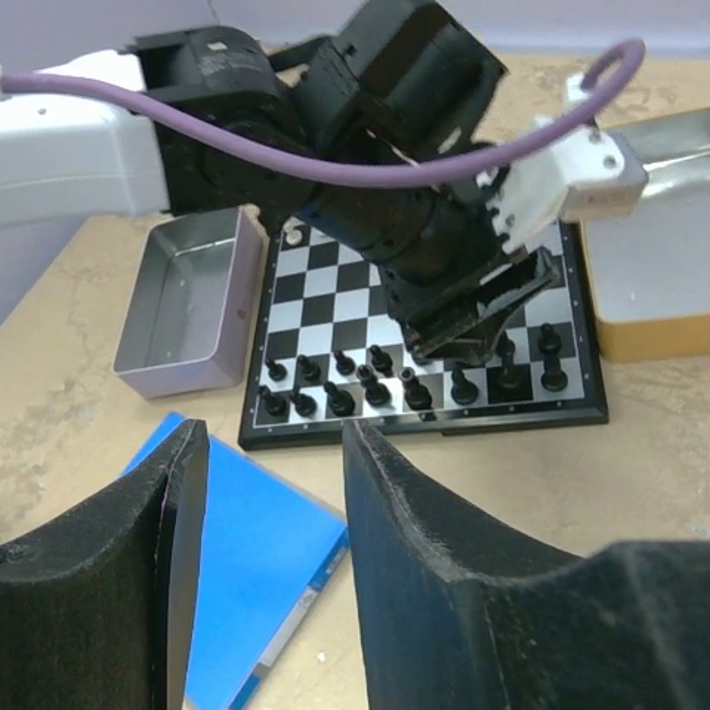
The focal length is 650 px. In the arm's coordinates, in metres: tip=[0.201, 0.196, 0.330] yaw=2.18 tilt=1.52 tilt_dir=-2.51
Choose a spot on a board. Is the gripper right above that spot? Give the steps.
Board: at (323, 303)
Spot straight below the gripper: (499, 670)
Error right in the picture ≈ -0.092 m
Error up in the picture ≈ 0.307 m
Picture right, in the arm's axes = (cos(yaw), sin(yaw)) = (cos(2.18), sin(2.18)) = (-0.572, 0.820)
Picture up, in the arm's axes = (-sin(yaw), cos(yaw)) = (-0.820, -0.572)
Move = error right * picture right + error up * picture up = -0.092 * (-0.572, 0.820) + 0.307 * (-0.820, -0.572) = (-0.199, -0.251) m
New position = tip + move = (0.201, 0.196) + (-0.199, -0.251) = (0.002, -0.055) m
Distance to move = sqrt((-0.199)^2 + (-0.251)^2) = 0.320 m
Lined up (within 0.02 m)? 0.320 >= 0.02, so no
